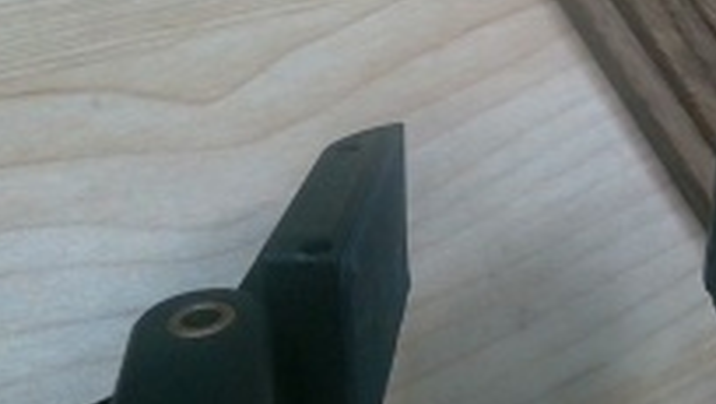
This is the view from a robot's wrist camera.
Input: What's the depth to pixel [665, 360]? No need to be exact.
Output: About 12cm from the camera.
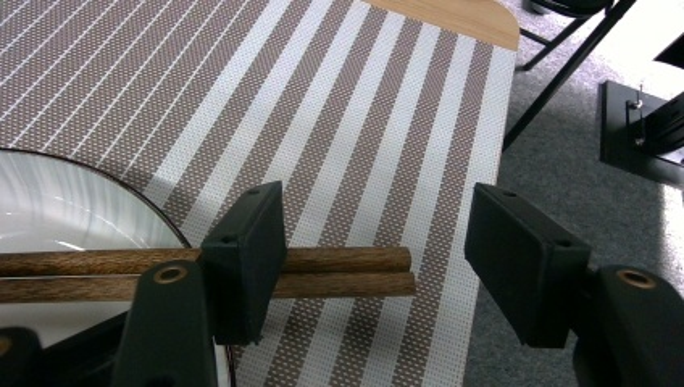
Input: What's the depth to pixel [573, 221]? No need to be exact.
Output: About 90cm from the camera.
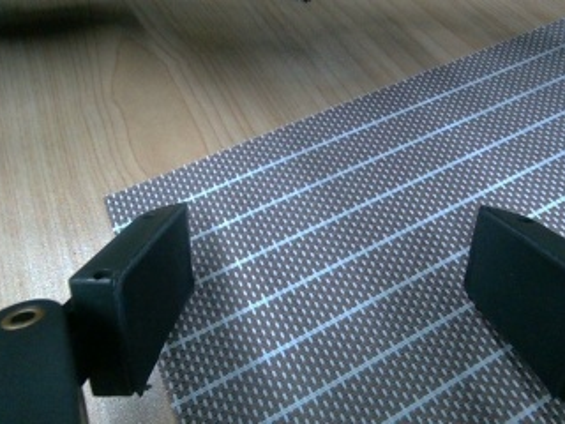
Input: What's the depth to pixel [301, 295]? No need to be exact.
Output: About 10cm from the camera.
